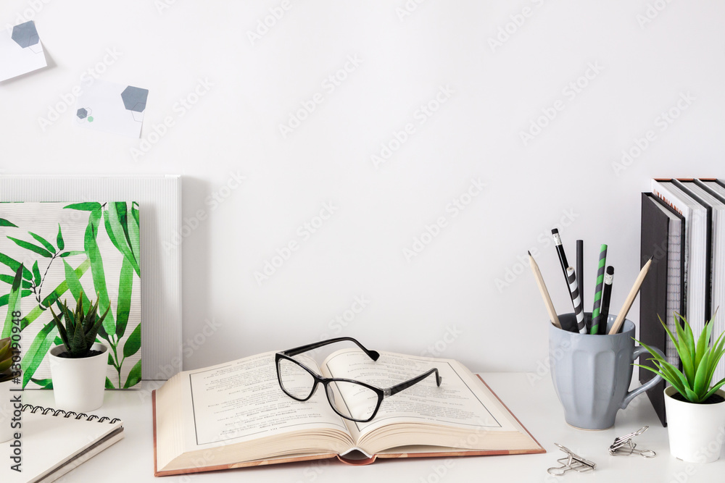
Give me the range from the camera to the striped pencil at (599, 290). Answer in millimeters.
700 millimeters
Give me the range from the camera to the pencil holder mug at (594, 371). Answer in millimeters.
668 millimeters
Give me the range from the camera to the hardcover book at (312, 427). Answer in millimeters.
624 millimeters
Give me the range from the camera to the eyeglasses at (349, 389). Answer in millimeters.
705 millimeters
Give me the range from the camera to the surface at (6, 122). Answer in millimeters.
782 millimeters
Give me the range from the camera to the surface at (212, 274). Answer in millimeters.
812 millimeters
